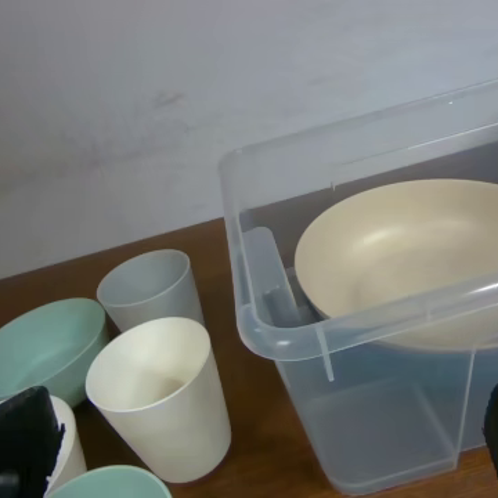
(1) how much to nudge the hand left or right for the container seen at (414, 401)
(A) left 68 mm
(B) right 68 mm
Solution: B
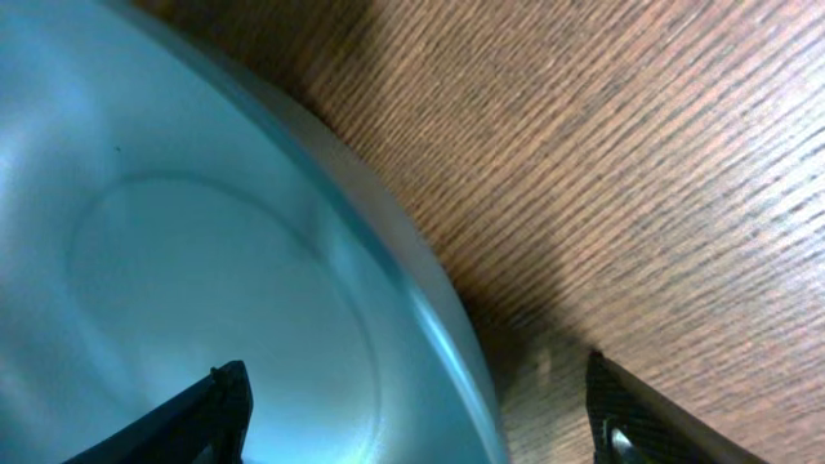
(2) how much to nudge the hand left or right for the blue bowl seen at (195, 259)
(A) left 62 mm
(B) right 62 mm
Solution: A
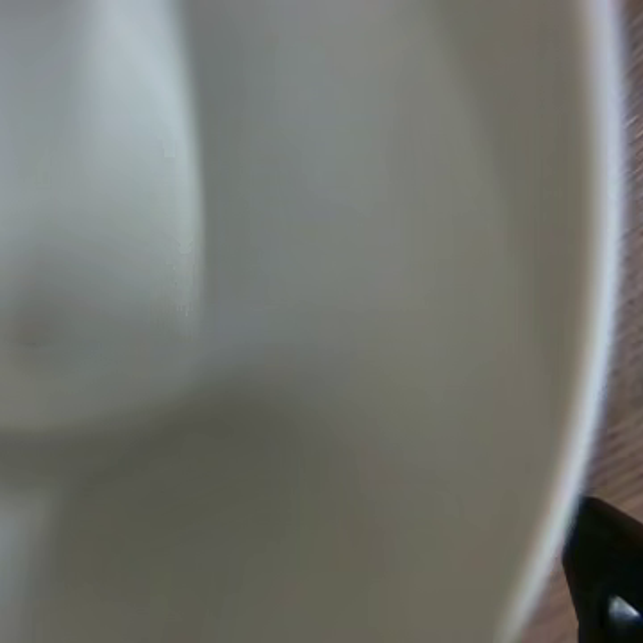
(3) how much to nudge the hand left or right for the beige bowl seen at (283, 359)
Solution: right 4 mm
